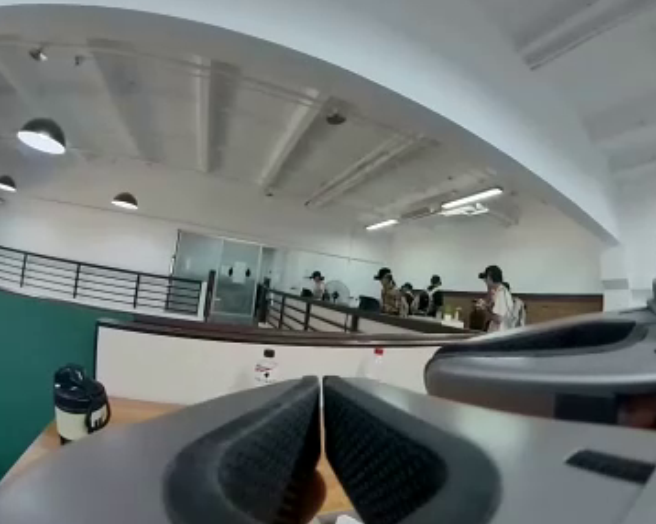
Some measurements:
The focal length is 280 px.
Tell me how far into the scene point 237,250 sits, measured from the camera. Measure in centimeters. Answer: 575.7 cm
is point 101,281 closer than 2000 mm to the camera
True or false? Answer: false
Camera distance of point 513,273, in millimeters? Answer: 4530 mm
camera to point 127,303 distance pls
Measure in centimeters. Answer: 499.0 cm
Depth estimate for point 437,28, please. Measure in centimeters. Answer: 143.4 cm
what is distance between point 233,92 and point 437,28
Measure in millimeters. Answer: 2797 mm
